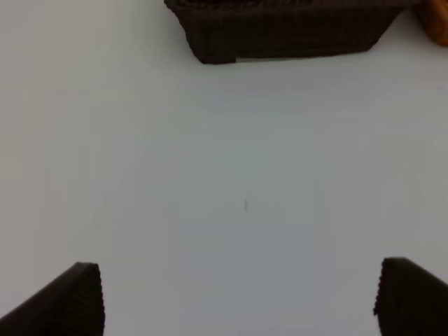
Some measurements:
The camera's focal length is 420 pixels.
approach-axis distance from the jaw tips to the dark basket located at (226, 31):
16.0 in.
left-right and up-down from the gripper's centerline to the dark basket located at (226, 31):
Left by 0.1 in and up by 1.3 in.
